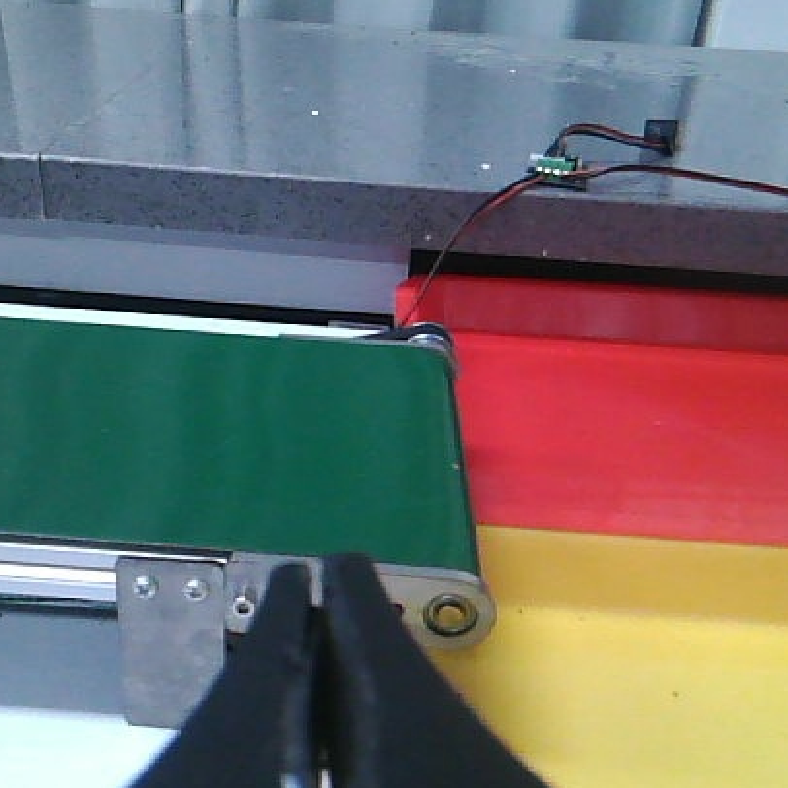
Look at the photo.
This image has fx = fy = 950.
Should the jaws be shifted right to match up with the red tray at 631,410?
yes
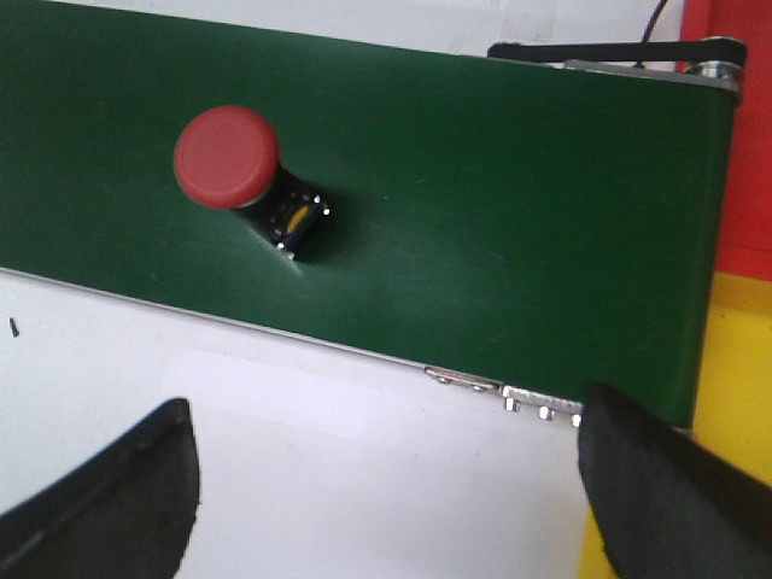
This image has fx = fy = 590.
Should the jaws be shifted right to match up with the red button at 226,151?
no
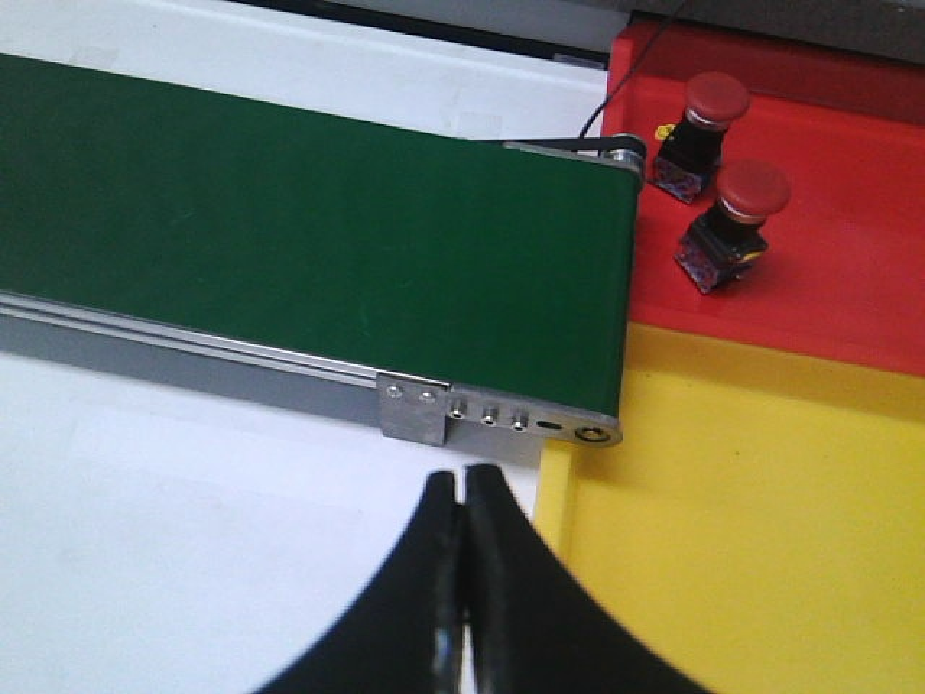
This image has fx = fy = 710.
Should the jaws be shifted right to match up with the red button at 717,97?
yes
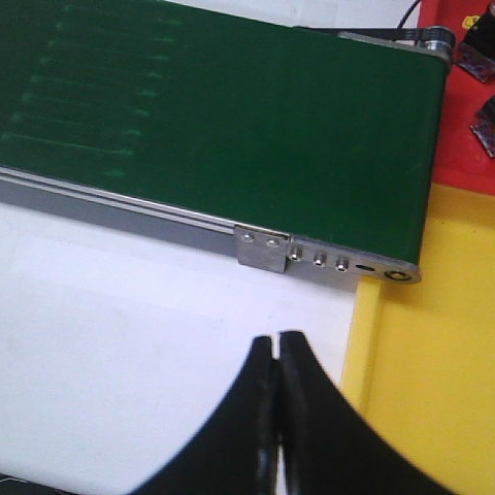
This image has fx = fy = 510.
Should the jaws be shifted right to match up with the metal bracket at 260,248?
no
